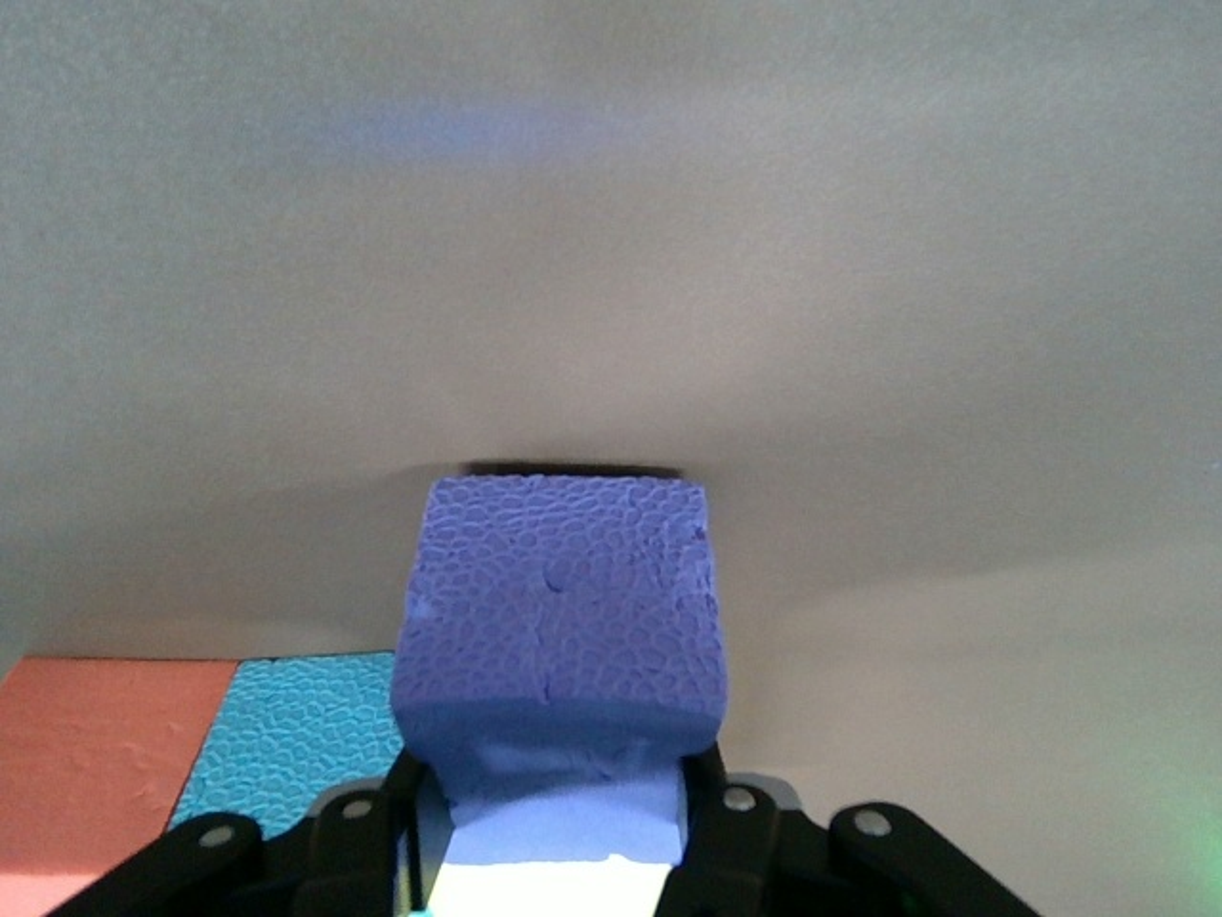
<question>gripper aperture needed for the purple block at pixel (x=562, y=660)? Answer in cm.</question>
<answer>5.6 cm</answer>
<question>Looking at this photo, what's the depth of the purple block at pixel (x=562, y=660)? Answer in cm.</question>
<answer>12.5 cm</answer>
